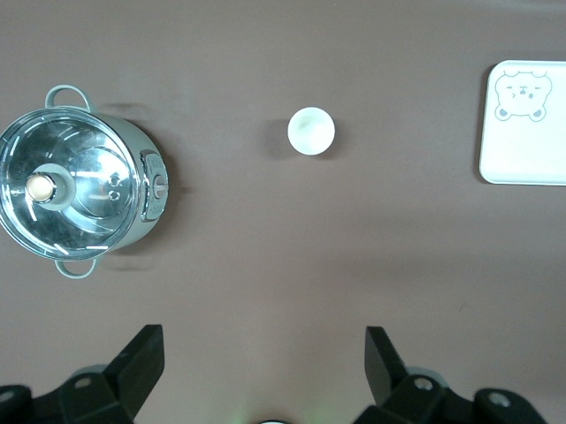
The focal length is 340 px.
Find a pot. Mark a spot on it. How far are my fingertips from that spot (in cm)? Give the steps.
Where the fingertips would meet: pixel (264, 345), depth ≈ 16.4 cm
Pot: pixel (85, 183), depth ≈ 60.9 cm
Forward = object depth − fingertip depth = 60.9 − 16.4 = 44.5 cm
Right of the fingertips ≈ -34.8 cm
Down from the fingertips ≈ -12.0 cm
Distance = √(forward² + right² + down²) = √(44.5² + (-34.8)² + (-12.0)²) = 57.8 cm
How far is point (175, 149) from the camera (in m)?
0.66
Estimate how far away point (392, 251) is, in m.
0.67
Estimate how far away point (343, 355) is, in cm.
70.1
